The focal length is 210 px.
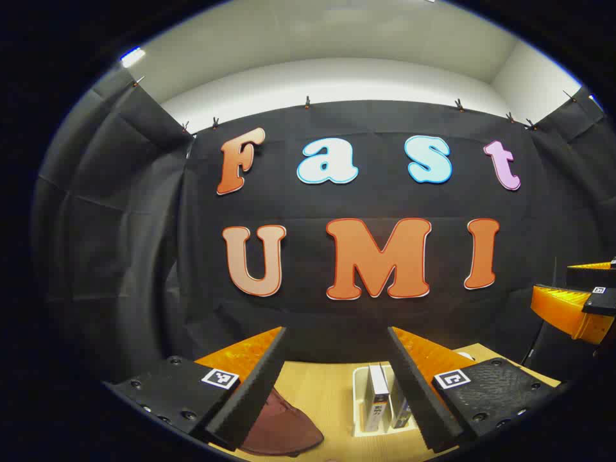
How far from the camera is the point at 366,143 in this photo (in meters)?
0.71

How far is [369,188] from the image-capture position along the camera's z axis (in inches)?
27.29

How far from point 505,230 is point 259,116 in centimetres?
123.4

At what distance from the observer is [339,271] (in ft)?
2.25

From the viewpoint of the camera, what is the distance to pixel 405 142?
2.211ft

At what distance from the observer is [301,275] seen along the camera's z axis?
2.397 feet

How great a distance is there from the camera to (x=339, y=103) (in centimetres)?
76.7

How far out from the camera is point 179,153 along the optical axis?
0.92 metres

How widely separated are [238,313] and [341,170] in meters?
0.81

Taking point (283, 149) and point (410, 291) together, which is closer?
point (410, 291)

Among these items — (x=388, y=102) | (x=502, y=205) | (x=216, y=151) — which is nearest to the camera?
(x=502, y=205)

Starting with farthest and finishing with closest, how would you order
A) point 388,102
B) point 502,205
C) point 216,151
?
point 216,151 > point 388,102 > point 502,205

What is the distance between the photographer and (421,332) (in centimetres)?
62.0

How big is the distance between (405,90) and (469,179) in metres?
0.64

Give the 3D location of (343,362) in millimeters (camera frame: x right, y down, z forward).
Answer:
(136, 669, 733)

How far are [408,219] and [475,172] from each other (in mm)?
373

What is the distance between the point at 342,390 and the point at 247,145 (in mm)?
1216

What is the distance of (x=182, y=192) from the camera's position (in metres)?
0.91

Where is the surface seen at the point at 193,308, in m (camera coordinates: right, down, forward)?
(-0.566, 0.414, 0.817)

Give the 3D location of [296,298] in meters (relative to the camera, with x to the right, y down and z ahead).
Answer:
(-0.047, 0.285, 0.737)

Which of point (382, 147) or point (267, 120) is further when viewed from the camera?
point (267, 120)

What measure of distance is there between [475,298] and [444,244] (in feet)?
0.88
